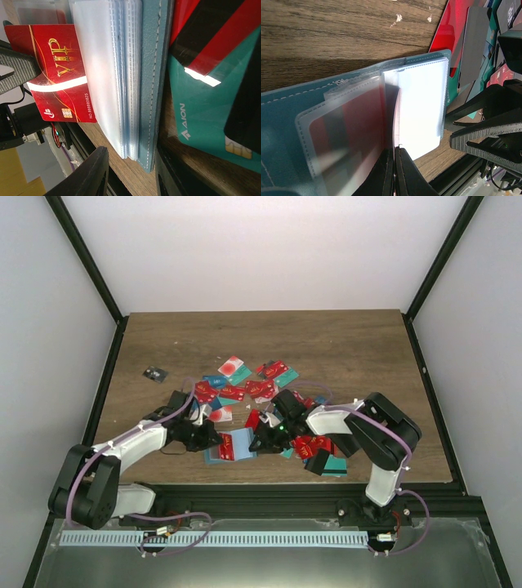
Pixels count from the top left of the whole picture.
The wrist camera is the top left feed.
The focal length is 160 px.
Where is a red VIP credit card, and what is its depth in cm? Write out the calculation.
Location: (57, 73)
Edges: (38, 25), (61, 121)
Span in the image = √((61 - 38)² + (121 - 25)²) = 99 px
True span ≈ 8.0 cm
Distance = focal length × true span / span in the image = 160 × 8.0 / 99 = 12.9 cm
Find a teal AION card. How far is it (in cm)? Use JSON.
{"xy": [203, 118], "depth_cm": 6.4}
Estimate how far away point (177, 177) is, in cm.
6.1
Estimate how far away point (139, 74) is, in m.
0.074
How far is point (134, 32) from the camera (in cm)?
6.5
